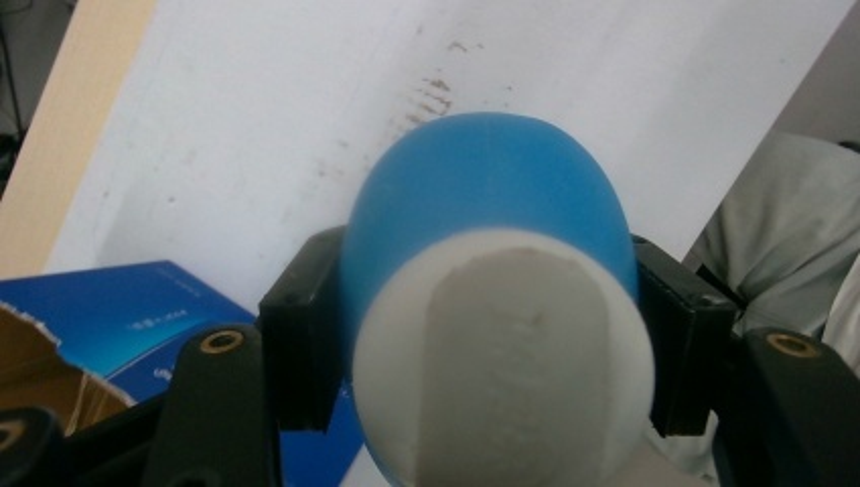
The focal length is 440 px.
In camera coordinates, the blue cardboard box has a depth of 28.0 centimetres.
